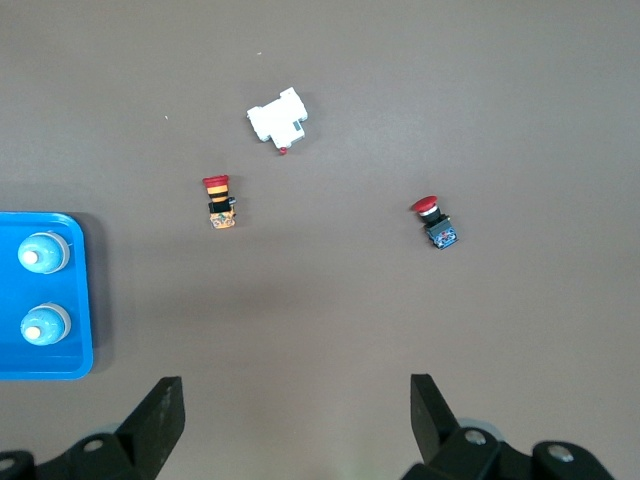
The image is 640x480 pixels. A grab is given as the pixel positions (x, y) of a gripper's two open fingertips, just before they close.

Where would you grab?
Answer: [[257, 141], [309, 109]]

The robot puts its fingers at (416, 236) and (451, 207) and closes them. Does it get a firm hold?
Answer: Yes

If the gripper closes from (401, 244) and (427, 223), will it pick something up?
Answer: No

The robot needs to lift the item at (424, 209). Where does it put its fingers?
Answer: [[417, 230], [451, 212]]

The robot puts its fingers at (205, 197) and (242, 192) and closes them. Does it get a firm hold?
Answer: Yes

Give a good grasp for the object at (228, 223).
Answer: [[205, 204], [243, 198]]

